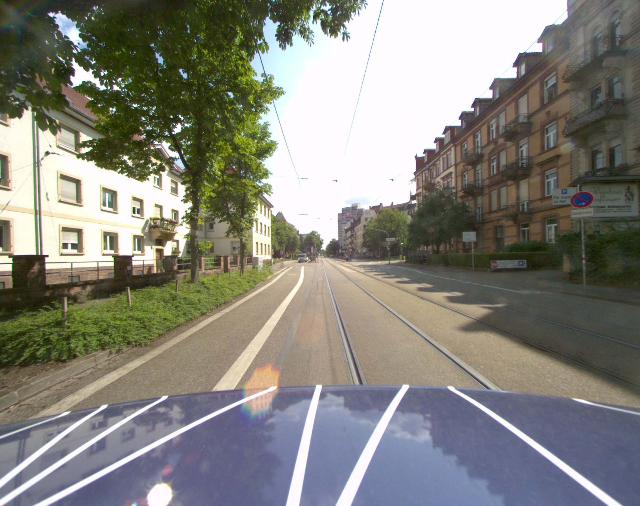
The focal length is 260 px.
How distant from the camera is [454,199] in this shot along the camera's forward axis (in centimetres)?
3333

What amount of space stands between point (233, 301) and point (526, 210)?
82.2 ft

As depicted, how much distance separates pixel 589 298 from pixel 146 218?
27.2 metres

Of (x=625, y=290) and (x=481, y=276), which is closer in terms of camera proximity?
(x=625, y=290)

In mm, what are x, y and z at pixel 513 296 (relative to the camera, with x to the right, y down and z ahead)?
(7340, 1649, 9711)

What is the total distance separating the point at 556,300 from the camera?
8891mm

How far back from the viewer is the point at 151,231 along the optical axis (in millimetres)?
21747

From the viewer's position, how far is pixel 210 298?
8.48 metres

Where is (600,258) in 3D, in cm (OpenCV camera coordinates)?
(1141, 25, 1047)

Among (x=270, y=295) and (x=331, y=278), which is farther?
(x=331, y=278)

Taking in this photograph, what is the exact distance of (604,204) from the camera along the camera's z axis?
1165 cm

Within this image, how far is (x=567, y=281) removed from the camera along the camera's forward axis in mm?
11851

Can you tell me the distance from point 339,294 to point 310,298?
1742 millimetres

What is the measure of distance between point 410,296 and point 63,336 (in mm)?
9762

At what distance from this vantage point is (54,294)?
818 cm

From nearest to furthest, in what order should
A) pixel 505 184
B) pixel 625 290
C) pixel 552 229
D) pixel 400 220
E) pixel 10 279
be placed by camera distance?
pixel 10 279 → pixel 625 290 → pixel 552 229 → pixel 505 184 → pixel 400 220

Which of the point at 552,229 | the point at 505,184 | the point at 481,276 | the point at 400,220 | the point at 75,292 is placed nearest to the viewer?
the point at 75,292

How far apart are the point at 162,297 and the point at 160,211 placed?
1952 cm

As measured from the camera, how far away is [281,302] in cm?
941

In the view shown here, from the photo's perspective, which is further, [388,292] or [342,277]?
[342,277]

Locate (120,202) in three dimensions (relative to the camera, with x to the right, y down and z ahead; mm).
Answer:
(-14500, -3676, 18716)

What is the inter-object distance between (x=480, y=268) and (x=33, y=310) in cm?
2348

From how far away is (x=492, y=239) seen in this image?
26.3 meters
